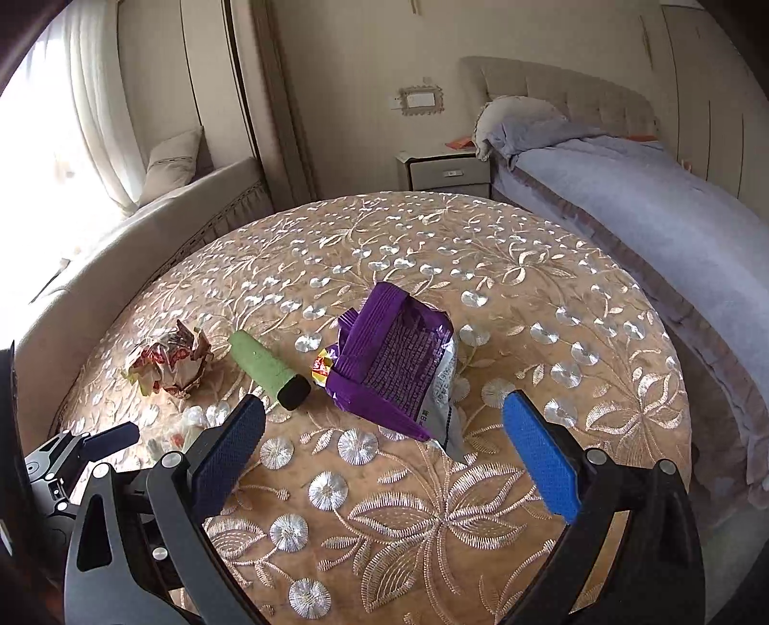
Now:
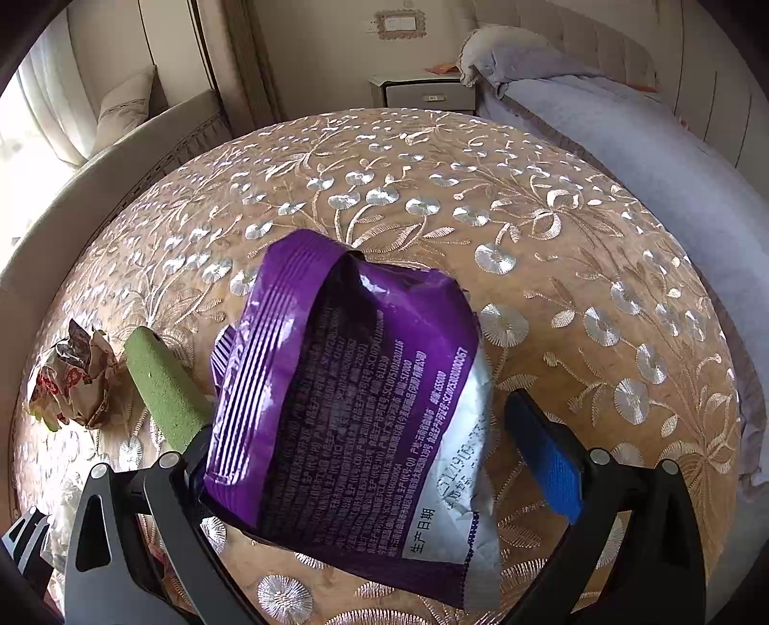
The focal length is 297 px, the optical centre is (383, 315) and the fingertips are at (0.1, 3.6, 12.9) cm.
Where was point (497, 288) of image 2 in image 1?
[472, 315]
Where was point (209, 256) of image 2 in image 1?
[283, 296]
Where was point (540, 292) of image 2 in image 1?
[501, 316]
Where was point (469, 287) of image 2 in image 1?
[454, 315]
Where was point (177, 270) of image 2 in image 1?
[257, 303]
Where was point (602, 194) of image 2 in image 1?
[566, 250]
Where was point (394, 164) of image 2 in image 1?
[413, 240]
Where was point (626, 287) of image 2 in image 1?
[569, 309]
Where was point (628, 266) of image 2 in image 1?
[575, 296]
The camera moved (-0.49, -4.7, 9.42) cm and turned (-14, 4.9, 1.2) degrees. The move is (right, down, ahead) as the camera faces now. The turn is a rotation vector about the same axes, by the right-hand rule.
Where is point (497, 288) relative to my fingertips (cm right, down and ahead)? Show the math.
In image 1: (472, 315)
Lens distortion: small
With the camera's turn undone = (472, 315) rotated by (14, -4.9, -1.2) degrees = (446, 240)
Disparity in x = 446 - 497 = -51 px
Pixels from centre = 446 - 383 = 63 px
Depth = (focal length × move right - pixels from centre × move ahead) / disparity = (297 × (-0.49) - 63 × 9.42) / (-51) = (-145.53 - 593.46) / (-51) = -738.99 / (-51) = 14.5 cm
Right of the camera ≈ 5.9 cm
Down from the camera ≈ -1.4 cm
From the fingertips = (right, down, depth) - fingertips = (5.9, -1.4, 14.5) - (0.1, 3.6, 12.9) = (5.8, -5.0, 1.6) cm
Between the fingers? no
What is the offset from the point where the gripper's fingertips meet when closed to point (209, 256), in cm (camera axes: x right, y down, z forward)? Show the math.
In image 1: (283, 296)
Lens distortion: too large to triangulate
Estimated depth ≈ 19.4 cm
Right of the camera ≈ -13.2 cm
Down from the camera ≈ -4.5 cm
From the fingertips = (right, down, depth) - fingertips = (-13.2, -4.5, 19.4) - (0.1, 3.6, 12.9) = (-13.3, -8.1, 6.5) cm
Between the fingers? no
